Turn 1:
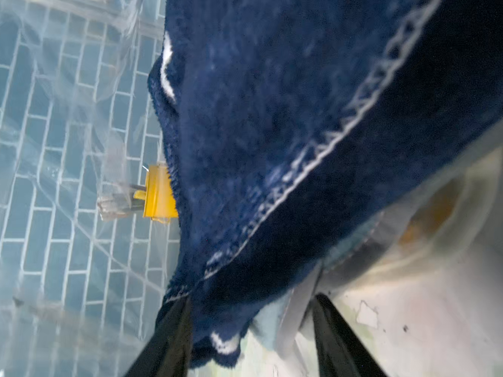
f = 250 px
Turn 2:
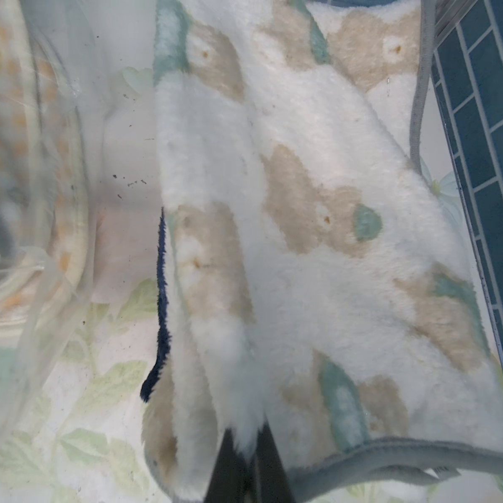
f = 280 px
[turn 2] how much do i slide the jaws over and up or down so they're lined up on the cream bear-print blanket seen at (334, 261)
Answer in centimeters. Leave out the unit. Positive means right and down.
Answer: [+5.6, -1.0]
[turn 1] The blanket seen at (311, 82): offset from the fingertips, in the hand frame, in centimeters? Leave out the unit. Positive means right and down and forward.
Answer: [+1.5, -7.6, -0.4]
